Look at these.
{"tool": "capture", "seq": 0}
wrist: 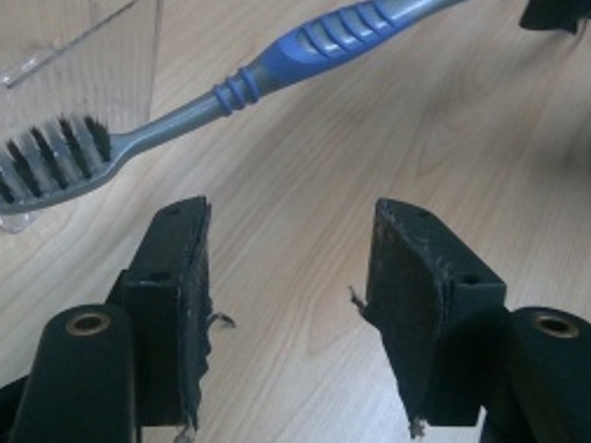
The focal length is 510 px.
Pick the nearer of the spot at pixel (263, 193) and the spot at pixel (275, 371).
The spot at pixel (275, 371)
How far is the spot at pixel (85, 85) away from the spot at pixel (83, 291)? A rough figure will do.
9 centimetres
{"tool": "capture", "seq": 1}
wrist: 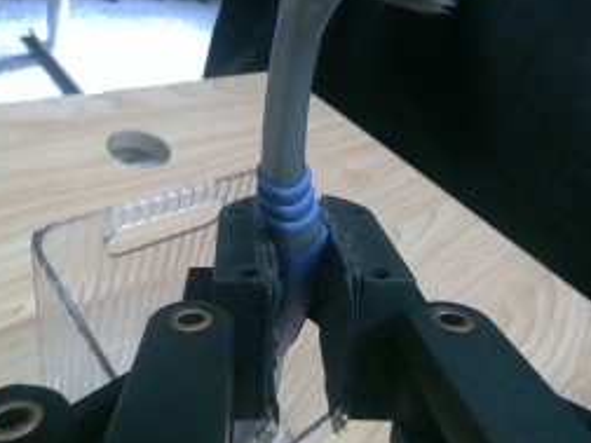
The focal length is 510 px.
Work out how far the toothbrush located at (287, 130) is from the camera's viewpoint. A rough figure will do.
8 centimetres
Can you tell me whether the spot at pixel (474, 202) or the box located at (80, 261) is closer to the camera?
The box located at (80, 261)
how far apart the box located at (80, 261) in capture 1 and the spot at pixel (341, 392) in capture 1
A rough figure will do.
12 centimetres
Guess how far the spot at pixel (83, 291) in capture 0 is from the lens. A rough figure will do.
22 centimetres
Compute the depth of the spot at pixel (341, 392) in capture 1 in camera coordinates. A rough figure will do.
8 centimetres
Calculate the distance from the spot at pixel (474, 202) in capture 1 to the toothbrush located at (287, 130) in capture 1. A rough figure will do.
129 centimetres
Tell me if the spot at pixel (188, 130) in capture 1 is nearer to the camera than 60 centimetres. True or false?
True
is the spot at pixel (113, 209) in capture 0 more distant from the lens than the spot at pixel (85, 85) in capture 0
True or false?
True
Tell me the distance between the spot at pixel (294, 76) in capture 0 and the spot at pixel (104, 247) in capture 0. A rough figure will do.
15 centimetres
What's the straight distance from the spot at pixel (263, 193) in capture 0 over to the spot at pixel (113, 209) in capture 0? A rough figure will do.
8 centimetres
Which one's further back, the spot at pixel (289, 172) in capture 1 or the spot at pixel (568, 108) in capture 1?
The spot at pixel (568, 108) in capture 1
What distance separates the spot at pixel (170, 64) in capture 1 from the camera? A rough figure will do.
179 centimetres
